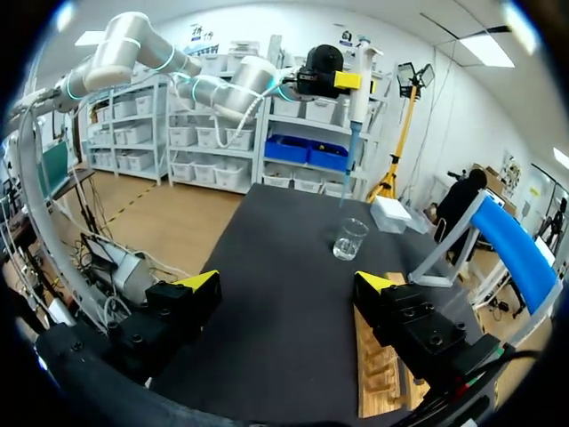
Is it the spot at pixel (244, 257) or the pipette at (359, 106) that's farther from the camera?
The spot at pixel (244, 257)
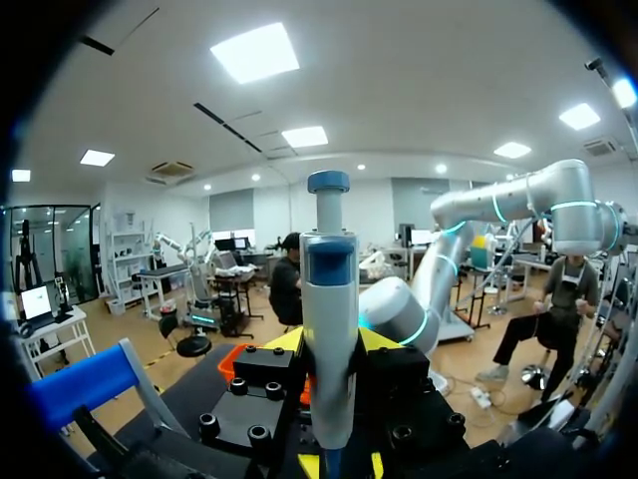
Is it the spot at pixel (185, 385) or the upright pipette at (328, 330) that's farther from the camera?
The spot at pixel (185, 385)
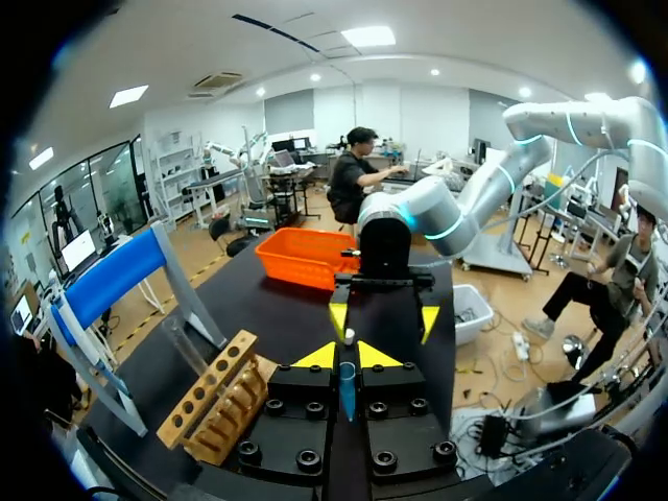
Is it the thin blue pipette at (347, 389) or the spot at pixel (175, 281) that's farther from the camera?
The spot at pixel (175, 281)
